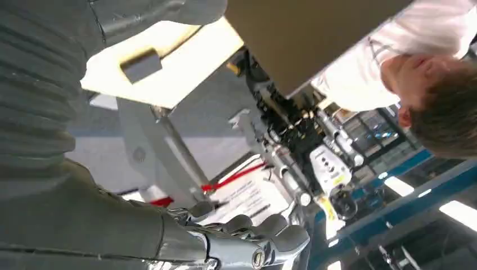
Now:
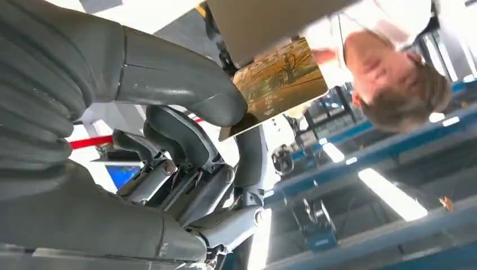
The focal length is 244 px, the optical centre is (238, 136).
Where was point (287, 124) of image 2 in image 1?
[340, 162]
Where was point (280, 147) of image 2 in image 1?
[337, 187]
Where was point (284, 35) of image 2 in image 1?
[337, 51]
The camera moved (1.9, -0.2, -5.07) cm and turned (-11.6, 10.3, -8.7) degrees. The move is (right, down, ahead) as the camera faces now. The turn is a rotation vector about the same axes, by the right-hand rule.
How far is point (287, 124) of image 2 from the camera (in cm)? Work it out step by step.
Match in image 1: (340, 162)
Lens distortion: small
Without the rotation = (340, 162) rotated by (11.6, -10.3, 8.7) degrees = (290, 123)
Disparity in x = 290 − 287 = 3 px, too small to triangulate
Estimated depth ≈ 198.4 cm
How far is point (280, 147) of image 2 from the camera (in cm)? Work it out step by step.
Match in image 1: (337, 187)
Lens distortion: small
Without the rotation = (337, 187) rotated by (11.6, -10.3, 8.7) degrees = (283, 146)
Disparity in x = 283 − 280 = 3 px, too small to triangulate
Estimated depth ≈ 207.5 cm
